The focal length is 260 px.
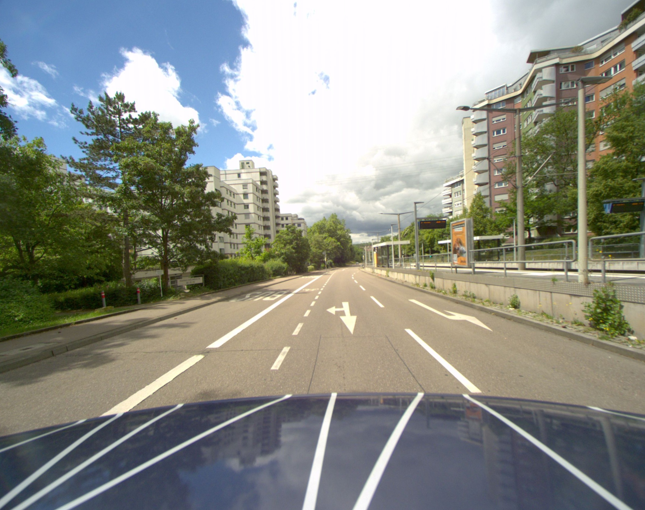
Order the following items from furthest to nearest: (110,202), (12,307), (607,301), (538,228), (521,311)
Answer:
(538,228), (110,202), (12,307), (521,311), (607,301)

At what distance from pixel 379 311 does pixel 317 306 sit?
9.00ft

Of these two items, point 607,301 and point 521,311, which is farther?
point 521,311

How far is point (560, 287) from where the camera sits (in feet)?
17.9

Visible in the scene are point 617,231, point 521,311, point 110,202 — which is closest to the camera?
point 521,311

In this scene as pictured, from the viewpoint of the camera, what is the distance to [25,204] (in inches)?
465

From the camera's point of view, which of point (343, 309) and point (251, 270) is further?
point (251, 270)

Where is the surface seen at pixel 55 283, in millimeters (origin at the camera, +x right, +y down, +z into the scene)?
(-20213, 2195, 20424)

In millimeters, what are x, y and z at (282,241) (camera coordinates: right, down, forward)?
(-5812, -1873, 37953)

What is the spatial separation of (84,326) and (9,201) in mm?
8631

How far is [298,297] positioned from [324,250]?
1931 inches

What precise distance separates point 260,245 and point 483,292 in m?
32.6

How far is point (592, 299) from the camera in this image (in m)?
4.55

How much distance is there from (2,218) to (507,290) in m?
17.8

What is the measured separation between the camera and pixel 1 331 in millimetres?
7392

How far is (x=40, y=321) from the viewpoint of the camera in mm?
8443

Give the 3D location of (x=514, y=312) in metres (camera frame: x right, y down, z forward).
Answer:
(5.24, 1.57, 6.68)

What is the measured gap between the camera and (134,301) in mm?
14522

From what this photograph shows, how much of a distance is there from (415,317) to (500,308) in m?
2.53

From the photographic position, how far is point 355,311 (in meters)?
8.90

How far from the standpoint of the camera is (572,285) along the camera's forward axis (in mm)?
5760

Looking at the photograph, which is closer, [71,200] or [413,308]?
[413,308]

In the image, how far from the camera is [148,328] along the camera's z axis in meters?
7.64
